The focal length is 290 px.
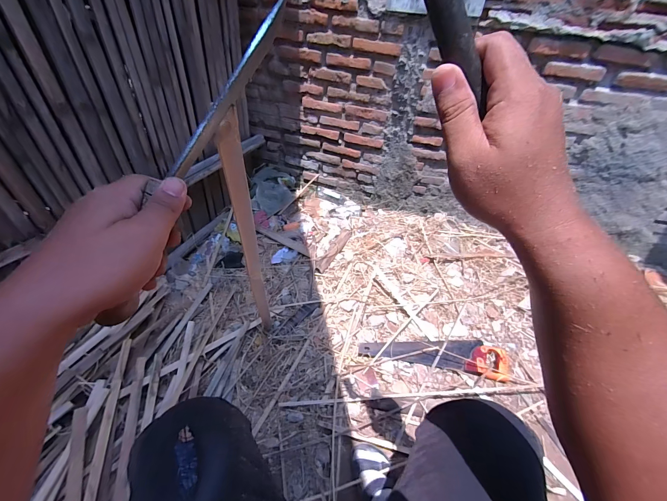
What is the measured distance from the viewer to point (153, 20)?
91.9 centimetres

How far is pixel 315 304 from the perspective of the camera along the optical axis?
3.579 ft

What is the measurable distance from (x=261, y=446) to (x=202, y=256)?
784mm

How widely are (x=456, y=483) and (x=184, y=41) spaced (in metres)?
1.40

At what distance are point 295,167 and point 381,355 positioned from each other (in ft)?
3.86

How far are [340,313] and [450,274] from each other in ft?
1.76

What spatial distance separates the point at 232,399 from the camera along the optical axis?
0.83 m

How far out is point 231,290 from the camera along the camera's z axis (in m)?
1.12

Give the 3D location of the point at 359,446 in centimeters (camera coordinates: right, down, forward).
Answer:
(7.0, 52.0, 78.3)

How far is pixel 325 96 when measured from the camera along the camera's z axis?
56.84 inches

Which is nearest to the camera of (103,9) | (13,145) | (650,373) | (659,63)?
(650,373)

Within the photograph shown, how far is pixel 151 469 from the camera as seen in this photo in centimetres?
39.7

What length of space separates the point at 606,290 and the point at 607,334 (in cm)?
2.8

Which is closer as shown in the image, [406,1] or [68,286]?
[68,286]

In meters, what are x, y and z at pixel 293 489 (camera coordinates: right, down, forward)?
(-0.098, 0.578, 0.715)

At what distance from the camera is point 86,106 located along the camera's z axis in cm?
81.2

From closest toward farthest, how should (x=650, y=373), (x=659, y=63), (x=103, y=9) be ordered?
(x=650, y=373)
(x=103, y=9)
(x=659, y=63)

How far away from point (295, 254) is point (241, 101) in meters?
0.82

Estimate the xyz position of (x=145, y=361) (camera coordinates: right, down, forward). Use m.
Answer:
(-0.530, 0.312, 0.833)

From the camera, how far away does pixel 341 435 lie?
2.592 feet

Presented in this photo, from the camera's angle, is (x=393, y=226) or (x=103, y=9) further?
(x=393, y=226)

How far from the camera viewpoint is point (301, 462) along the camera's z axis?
751 mm

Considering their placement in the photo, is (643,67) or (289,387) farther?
(643,67)
